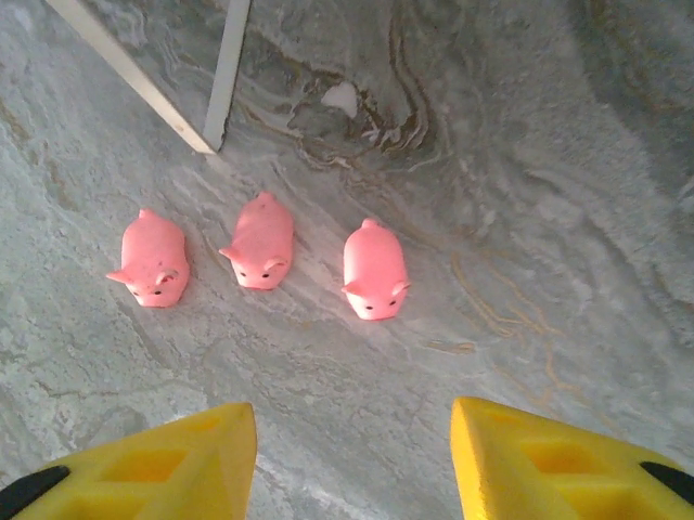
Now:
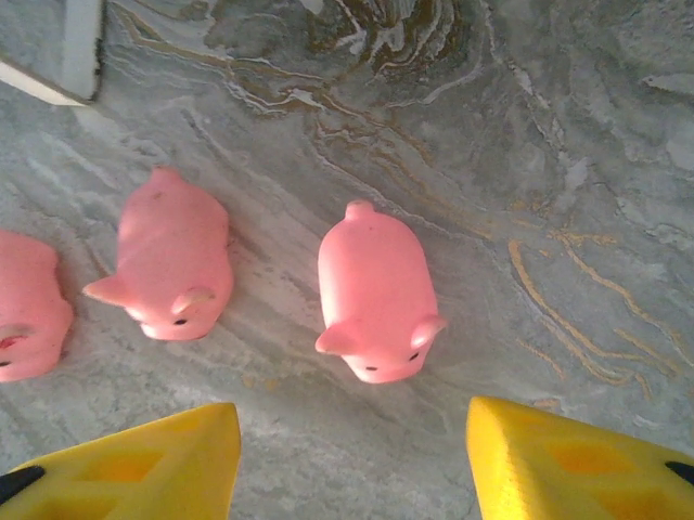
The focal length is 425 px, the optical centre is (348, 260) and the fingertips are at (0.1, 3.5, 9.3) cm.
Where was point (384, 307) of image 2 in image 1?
[379, 273]
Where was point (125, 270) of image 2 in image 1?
[239, 243]
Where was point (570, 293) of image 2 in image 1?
[483, 282]
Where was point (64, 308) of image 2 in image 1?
[187, 269]
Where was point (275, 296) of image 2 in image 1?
[314, 272]
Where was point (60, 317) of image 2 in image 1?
[186, 273]
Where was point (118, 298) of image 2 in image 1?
[235, 258]
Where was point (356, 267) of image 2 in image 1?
[365, 251]
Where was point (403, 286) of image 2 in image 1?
[390, 263]
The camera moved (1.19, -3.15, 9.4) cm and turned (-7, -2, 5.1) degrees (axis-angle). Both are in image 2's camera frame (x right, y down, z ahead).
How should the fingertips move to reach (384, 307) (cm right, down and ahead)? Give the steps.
Same point in image 1: (379, 273)
Lens distortion: small
Without the rotation = (379, 273) rotated by (7, 2, -5.1) degrees = (393, 217)
Shift in y = 217 − 307 = -90 px
Pixels from centre = 217 − 260 = -43 px
Depth = (focal length × move down − pixels from centre × move ahead) / shift = (425 × (-3.15) − (-43) × 9.4) / (-90) = (-1338.75 − (-404.2)) / (-90) = -934.55 / (-90) = 10.4 cm
Right of the camera = (x − centre x) × depth / focal length = (384 − 348) × 10.4 / 425 = 0.9 cm
Down from the camera = (y − centre y) × depth / focal length = (307 − 260) × 10.4 / 425 = 1.2 cm
Offset = (right, down, depth) − fingertips = (0.9, 1.2, 10.4) − (0.1, 3.5, 9.3) = (0.8, -2.3, 1.1) cm
Between the fingers? no
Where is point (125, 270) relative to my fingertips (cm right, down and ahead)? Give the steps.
Same point in image 1: (239, 243)
Lens distortion: small
Without the rotation = (239, 243) rotated by (7, 2, -5.1) degrees = (250, 200)
Shift in x = 250 − 125 = 125 px
Pixels from centre = 250 − 348 = -98 px
Depth = (focal length × move right − pixels from centre × move ahead) / shift = (425 × 1.19 − (-98) × 9.4) / 125 = (505.75 − (-921.2)) / 125 = 1426.95 / 125 = 11.4 cm
Right of the camera = (x − centre x) × depth / focal length = (125 − 348) × 11.4 / 425 = -6.0 cm
Down from the camera = (y − centre y) × depth / focal length = (270 − 260) × 11.4 / 425 = 0.3 cm
Offset = (right, down, depth) − fingertips = (-6.0, 0.3, 11.4) − (0.1, 3.5, 9.3) = (-6.1, -3.2, 2.1) cm
Between the fingers? no
